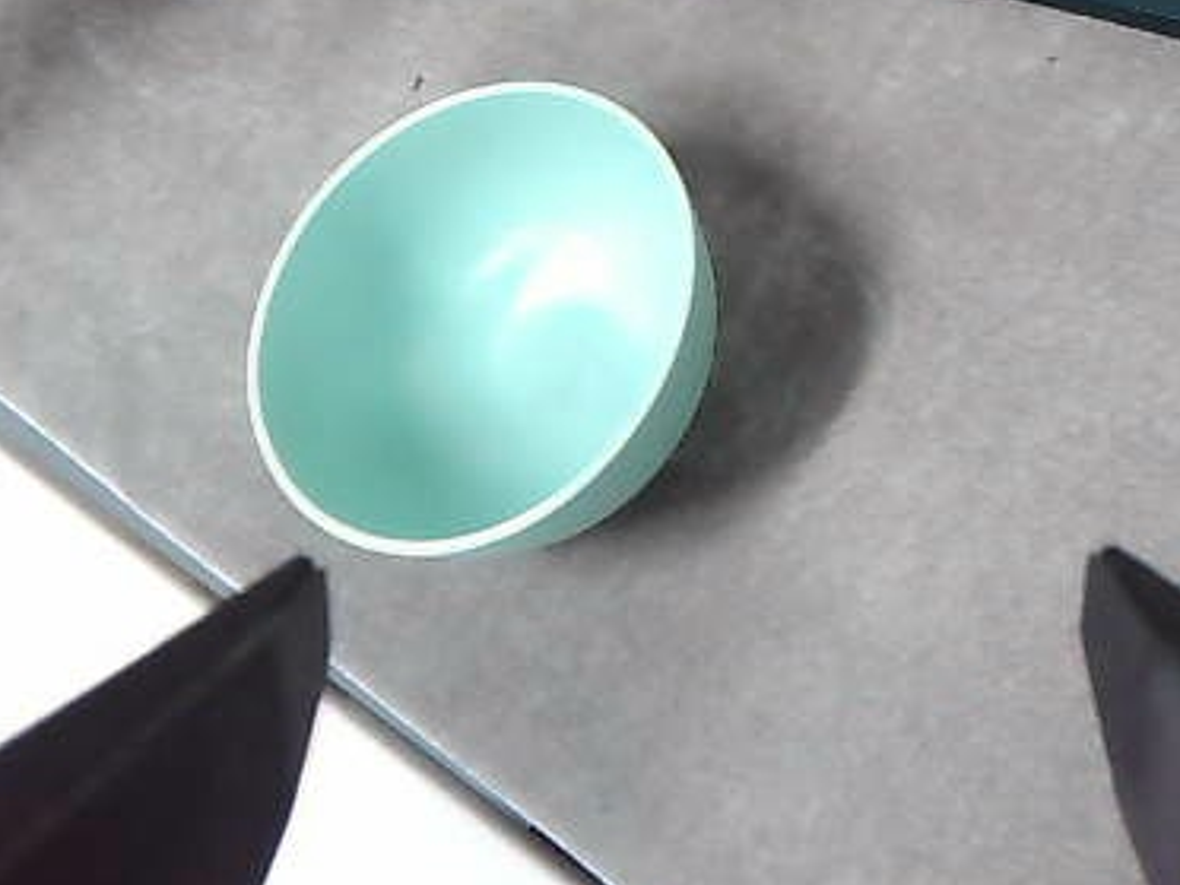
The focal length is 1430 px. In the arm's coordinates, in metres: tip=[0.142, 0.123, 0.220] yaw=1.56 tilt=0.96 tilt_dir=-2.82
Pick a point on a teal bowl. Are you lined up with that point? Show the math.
Teal bowl: pixel (483, 315)
Where the gripper would land, going straight down: (1129, 872)
Gap right in the image ≈ -0.150 m
Gap up in the image ≈ 0.144 m
Image right, in the arm's axes = (cos(yaw), sin(yaw)) = (cos(1.56), sin(1.56)) = (0.011, 1.000)
Image up, in the arm's axes = (-sin(yaw), cos(yaw)) = (-1.000, 0.011)
Move = gap right × image right + gap up × image up = -0.150 × (0.011, 1.000) + 0.144 × (-1.000, 0.011) = (-0.146, -0.148) m
Goal = tip + move = (0.142, 0.123) + (-0.146, -0.148) = (-0.004, -0.025) m
Distance to move = √((-0.146)² + (-0.148)²) = 0.208 m
Lined up (within 0.02 m)? 0.208 ≥ 0.02, so no
